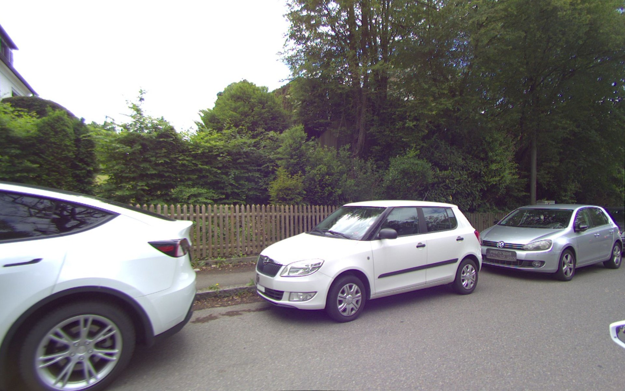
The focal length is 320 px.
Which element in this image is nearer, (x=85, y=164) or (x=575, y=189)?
(x=85, y=164)

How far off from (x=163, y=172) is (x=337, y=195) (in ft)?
13.7

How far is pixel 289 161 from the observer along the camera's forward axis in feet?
25.1

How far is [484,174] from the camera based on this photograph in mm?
10580

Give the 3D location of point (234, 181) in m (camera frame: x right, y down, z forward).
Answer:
(-2.05, -0.41, 8.16)

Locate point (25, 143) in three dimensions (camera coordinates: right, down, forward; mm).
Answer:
(-5566, -996, 6160)

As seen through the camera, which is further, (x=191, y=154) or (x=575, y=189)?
(x=575, y=189)

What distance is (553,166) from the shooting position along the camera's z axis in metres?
13.9

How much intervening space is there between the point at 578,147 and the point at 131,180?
1804 centimetres

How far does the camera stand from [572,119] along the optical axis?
1265 centimetres

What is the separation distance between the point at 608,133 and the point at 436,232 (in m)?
15.4

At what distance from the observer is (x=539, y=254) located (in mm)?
6118

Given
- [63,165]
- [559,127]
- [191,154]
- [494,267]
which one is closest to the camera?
[63,165]

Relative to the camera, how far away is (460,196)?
1071cm

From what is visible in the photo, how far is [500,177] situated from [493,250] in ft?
15.6

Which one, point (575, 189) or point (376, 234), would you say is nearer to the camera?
point (376, 234)

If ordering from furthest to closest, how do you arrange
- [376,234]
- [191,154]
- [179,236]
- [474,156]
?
[474,156] → [191,154] → [376,234] → [179,236]

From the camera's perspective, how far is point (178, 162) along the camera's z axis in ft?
24.6

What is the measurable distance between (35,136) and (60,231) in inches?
200

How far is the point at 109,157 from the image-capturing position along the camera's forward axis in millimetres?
6945

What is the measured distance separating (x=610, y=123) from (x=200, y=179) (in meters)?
16.5

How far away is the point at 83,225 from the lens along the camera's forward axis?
2.60 meters

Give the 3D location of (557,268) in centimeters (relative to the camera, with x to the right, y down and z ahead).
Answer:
(466, 131, 617)
